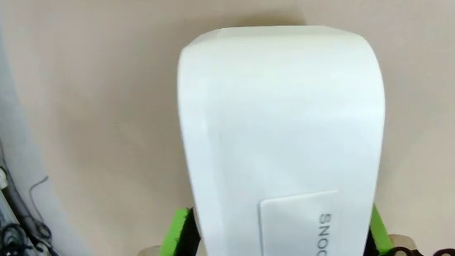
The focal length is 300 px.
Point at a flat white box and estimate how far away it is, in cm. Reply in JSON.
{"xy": [280, 127], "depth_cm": 6.9}
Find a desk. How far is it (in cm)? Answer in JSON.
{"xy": [87, 44], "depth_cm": 11.9}
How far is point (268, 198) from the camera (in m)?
0.076
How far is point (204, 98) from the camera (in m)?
0.066
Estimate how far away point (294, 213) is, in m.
0.079
